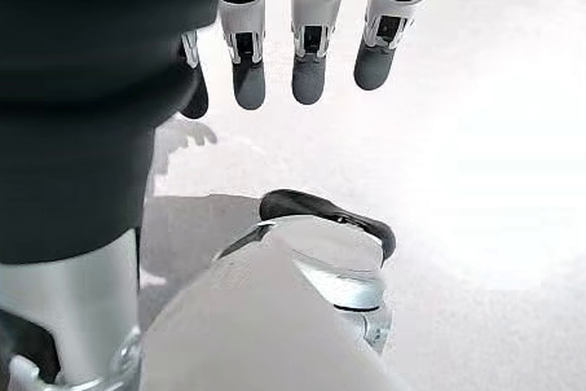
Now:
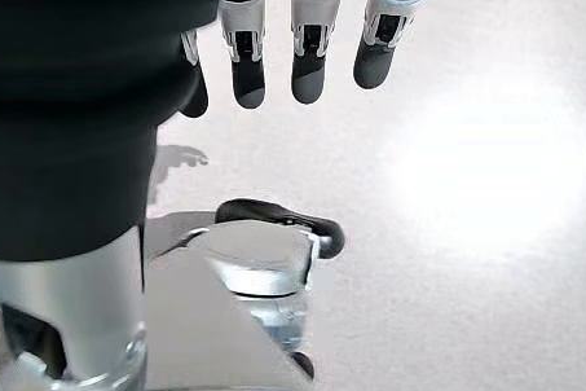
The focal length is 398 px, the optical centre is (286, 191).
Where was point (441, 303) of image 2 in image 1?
[491, 319]
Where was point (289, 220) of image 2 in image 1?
[339, 218]
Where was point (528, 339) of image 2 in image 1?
[580, 366]
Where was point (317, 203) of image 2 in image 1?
[368, 202]
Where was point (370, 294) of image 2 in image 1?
[415, 301]
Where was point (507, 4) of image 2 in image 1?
out of view
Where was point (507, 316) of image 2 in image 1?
[560, 340]
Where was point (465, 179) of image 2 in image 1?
[532, 192]
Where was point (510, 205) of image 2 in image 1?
[578, 224]
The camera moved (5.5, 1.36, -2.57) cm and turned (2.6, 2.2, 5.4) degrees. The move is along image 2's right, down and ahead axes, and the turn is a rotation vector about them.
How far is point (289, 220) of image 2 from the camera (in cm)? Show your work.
In image 1: (339, 218)
Lens distortion: small
Corrected for the turn = (339, 218) rotated by (-2.6, -2.2, -5.4) degrees = (327, 232)
Disparity in x = 327 - 289 = 38 px
Pixels from centre = 327 - 286 = 41 px
Depth = (focal length * move right - pixels from centre * move ahead) / disparity = (398 * 5.5 - 41 * (-2.57)) / 38 = (2189 - (-105.37)) / 38 = 2294.37 / 38 = 60.4 cm
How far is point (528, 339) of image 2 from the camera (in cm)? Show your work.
In image 1: (580, 366)
Lens distortion: small
Corrected for the turn = (580, 366) rotated by (-2.6, -2.2, -5.4) degrees = (578, 355)
Disparity in x = 578 - 528 = 50 px
Pixels from centre = 578 - 286 = 292 px
Depth = (focal length * move right - pixels from centre * move ahead) / disparity = (398 * 5.5 - 292 * (-2.57)) / 50 = (2189 - (-750.44)) / 50 = 2939.44 / 50 = 58.8 cm
